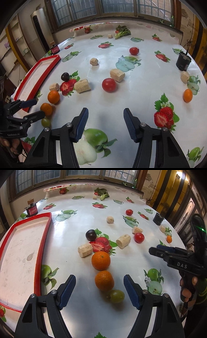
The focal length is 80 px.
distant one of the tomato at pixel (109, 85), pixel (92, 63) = Pixel (92, 63)
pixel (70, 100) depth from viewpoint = 0.187 meters
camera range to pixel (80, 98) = 0.187 meters
